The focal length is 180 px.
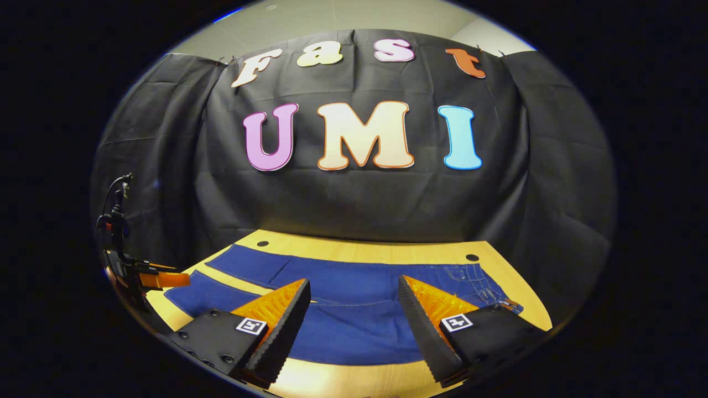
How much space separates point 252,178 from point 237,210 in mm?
212

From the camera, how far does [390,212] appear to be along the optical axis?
2.275ft

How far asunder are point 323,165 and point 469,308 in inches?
26.20

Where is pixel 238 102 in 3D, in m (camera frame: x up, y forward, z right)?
(0.645, 0.609, -0.555)

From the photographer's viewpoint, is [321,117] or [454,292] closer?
[454,292]

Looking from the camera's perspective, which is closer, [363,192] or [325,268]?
[325,268]

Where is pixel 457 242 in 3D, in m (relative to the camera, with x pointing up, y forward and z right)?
(-0.132, 0.708, 0.488)

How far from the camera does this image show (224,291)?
1.200 feet

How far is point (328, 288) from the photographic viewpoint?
0.45 m

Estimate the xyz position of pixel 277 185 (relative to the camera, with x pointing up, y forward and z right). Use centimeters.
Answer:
(14.5, 70.2, -29.4)

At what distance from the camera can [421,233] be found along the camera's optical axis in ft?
2.33

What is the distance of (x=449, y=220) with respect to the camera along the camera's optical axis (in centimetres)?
67.9

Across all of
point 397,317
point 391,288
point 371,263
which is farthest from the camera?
point 371,263

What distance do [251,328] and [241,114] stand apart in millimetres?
957

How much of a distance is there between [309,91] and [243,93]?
38.1 cm

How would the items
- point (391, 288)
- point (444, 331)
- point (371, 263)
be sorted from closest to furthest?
1. point (444, 331)
2. point (391, 288)
3. point (371, 263)

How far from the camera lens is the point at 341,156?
64.2 cm

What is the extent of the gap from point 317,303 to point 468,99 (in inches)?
40.15

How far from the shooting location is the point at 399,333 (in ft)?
0.96

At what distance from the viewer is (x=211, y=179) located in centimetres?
71.5

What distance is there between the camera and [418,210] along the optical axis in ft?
2.23

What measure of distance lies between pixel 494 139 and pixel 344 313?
0.92 m

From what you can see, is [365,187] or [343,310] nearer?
[343,310]
